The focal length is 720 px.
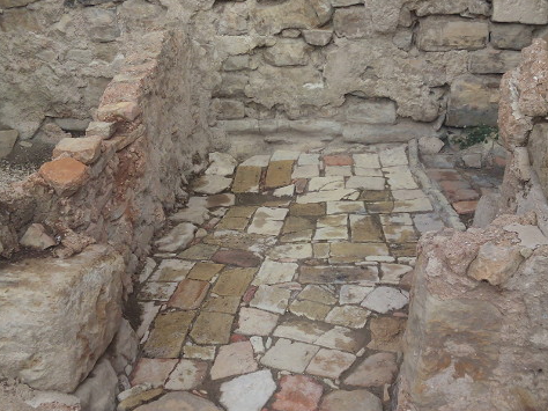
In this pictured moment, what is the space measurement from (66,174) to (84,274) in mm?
509

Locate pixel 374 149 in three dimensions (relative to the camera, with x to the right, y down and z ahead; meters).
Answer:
(0.77, -0.43, 5.49)

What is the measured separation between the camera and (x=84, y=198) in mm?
3146

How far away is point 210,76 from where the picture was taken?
18.1ft

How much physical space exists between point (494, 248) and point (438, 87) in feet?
10.4

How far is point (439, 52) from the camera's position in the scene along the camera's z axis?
17.4 feet

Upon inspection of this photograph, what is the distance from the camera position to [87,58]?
18.5 feet

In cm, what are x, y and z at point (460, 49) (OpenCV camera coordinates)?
(139, -117, 526)

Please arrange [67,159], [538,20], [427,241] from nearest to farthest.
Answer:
[427,241] < [67,159] < [538,20]

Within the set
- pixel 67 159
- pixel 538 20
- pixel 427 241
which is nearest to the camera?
pixel 427 241

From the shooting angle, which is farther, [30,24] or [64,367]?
[30,24]

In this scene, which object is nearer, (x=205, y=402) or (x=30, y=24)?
(x=205, y=402)

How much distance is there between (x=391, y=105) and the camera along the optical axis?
550 cm

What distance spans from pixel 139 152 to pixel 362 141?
2.27m

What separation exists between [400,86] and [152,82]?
2.11m

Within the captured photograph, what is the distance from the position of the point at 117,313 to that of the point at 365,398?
108 centimetres

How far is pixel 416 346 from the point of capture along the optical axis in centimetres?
257

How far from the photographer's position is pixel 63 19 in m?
5.54

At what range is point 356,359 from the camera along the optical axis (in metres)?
3.14

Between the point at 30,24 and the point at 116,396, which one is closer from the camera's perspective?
the point at 116,396

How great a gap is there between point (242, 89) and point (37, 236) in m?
2.97

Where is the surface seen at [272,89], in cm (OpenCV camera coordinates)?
(-1, -90, 554)

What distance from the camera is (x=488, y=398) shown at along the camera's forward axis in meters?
2.52
